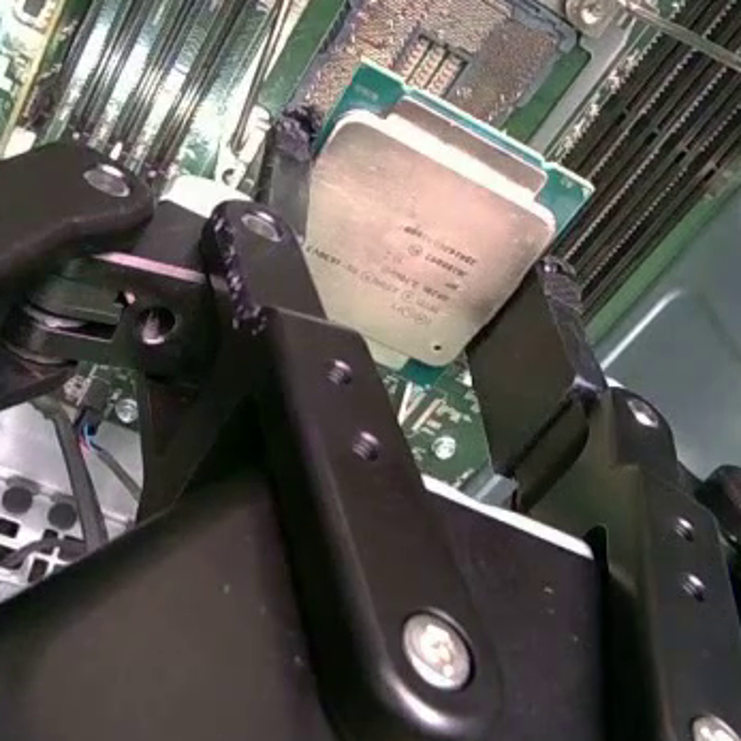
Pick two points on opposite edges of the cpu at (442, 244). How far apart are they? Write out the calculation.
True size ≈ 4.4 cm
Edge pixels: (310, 168), (517, 287)
Size in the image = √((517 − 310)² + (287 − 168)²) = 239 px
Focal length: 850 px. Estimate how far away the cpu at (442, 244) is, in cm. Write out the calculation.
Depth = focal length × true size ÷ size in the image = 850 × 4.4 ÷ 239 = 15.6 cm
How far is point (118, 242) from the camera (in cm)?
10.3
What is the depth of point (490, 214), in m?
0.147
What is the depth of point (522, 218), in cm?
14.7
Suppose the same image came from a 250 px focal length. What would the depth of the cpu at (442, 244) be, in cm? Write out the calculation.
Depth = focal length × true size ÷ size in the image = 250 × 4.4 ÷ 239 = 4.6 cm
